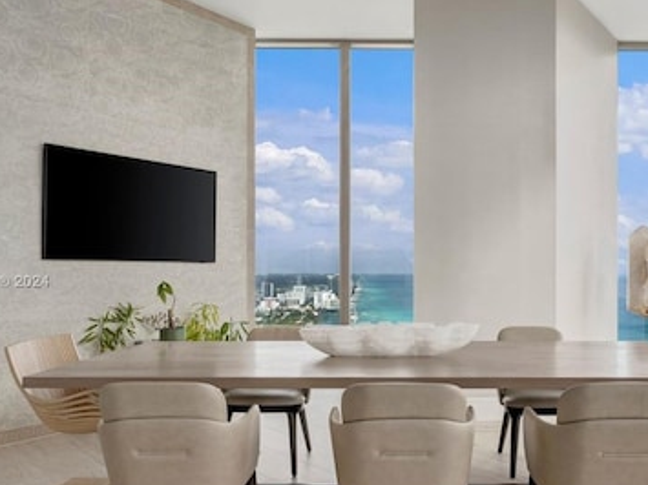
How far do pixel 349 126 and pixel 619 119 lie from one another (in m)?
2.56

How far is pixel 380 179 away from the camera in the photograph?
6.00 metres

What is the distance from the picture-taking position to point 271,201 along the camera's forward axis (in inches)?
242

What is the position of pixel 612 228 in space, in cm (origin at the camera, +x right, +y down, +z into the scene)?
(256, -12, 535)

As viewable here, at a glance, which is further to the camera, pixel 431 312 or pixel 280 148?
pixel 280 148

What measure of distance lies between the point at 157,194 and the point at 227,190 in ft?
2.37

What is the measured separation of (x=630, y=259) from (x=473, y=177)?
1.58 m

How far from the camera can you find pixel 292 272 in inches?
241

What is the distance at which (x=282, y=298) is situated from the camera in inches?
241

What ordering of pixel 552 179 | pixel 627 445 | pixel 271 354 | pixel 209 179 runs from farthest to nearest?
pixel 209 179, pixel 552 179, pixel 271 354, pixel 627 445

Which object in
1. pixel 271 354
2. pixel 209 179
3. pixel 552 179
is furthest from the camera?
pixel 209 179

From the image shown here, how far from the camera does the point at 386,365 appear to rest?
248 cm

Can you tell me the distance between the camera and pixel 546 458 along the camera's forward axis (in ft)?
6.49

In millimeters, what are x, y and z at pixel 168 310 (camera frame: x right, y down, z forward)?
(-1230, 561, 5237)

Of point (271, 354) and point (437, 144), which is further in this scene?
point (437, 144)

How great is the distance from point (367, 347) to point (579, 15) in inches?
146

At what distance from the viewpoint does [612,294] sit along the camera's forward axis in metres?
5.25

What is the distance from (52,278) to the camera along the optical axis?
4637mm

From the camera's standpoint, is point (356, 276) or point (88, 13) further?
point (356, 276)

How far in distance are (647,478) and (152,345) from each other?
246 cm

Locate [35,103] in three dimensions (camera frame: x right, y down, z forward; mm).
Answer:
(-1916, -927, 4582)

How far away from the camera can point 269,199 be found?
6149 mm

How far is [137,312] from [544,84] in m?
3.58
